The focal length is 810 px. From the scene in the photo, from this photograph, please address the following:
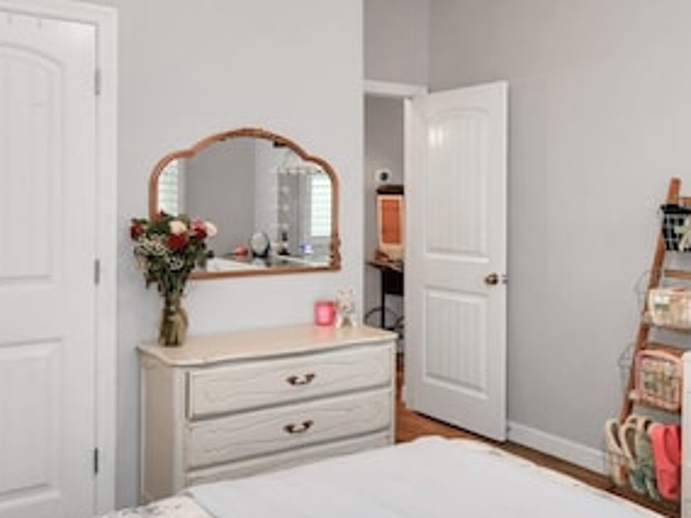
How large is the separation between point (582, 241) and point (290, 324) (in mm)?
1480

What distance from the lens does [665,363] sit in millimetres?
3260

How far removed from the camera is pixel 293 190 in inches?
140

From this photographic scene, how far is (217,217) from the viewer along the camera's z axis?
3367 mm

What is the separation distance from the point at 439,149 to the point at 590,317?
1.34m

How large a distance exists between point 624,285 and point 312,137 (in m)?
1.60

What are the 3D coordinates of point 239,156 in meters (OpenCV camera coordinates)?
(-0.43, -0.43, 3.40)

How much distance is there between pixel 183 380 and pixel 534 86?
2.37 meters

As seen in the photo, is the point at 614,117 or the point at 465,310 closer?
the point at 614,117

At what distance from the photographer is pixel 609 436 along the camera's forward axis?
349cm

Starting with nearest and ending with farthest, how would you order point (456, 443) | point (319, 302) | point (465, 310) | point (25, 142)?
1. point (456, 443)
2. point (25, 142)
3. point (319, 302)
4. point (465, 310)

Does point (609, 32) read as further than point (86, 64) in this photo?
Yes

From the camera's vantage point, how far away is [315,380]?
3144mm

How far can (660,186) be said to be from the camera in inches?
137

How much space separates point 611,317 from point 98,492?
7.58ft

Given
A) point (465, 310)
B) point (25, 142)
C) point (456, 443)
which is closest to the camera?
point (456, 443)

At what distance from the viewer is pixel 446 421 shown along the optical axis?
4768 millimetres

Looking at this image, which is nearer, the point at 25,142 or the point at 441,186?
the point at 25,142

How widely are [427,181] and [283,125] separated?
1.42m

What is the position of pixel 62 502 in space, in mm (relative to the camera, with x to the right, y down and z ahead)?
(-982, 845, 3049)

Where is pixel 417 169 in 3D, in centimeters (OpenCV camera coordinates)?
(44, -54, 478)

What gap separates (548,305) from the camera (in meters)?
4.10

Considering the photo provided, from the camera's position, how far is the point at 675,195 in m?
3.37
